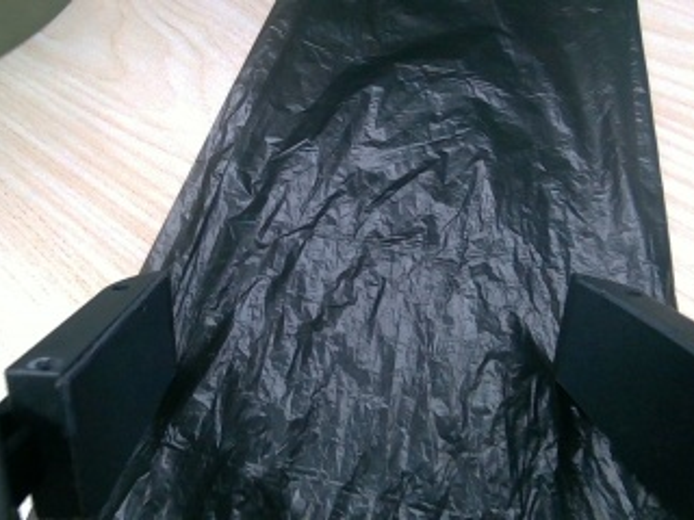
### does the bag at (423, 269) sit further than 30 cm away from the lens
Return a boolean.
False

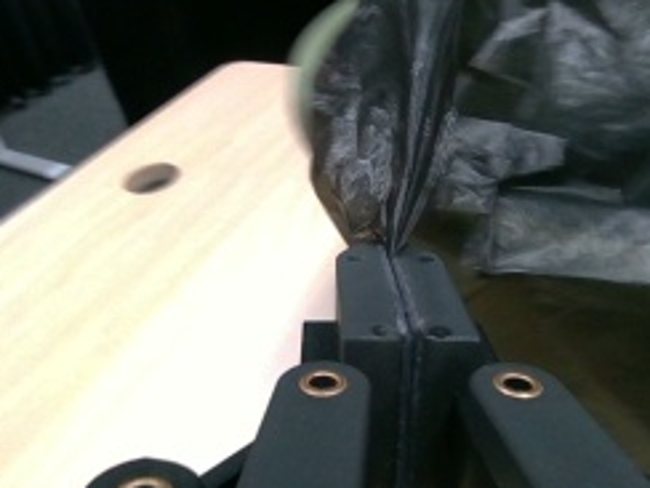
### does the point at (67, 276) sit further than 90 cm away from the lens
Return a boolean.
False

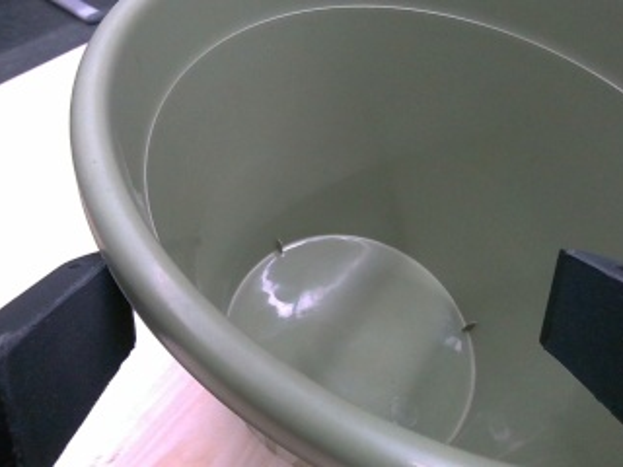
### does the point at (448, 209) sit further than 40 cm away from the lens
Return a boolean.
False

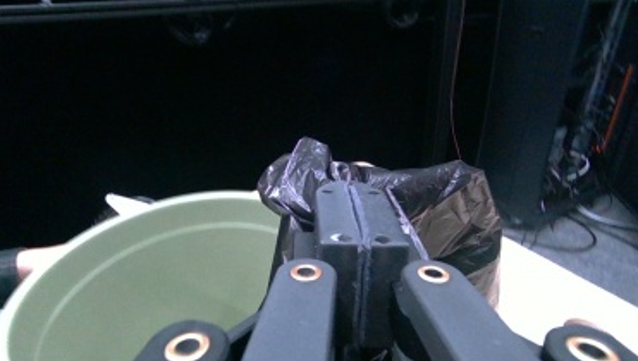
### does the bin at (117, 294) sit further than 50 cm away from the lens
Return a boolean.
False

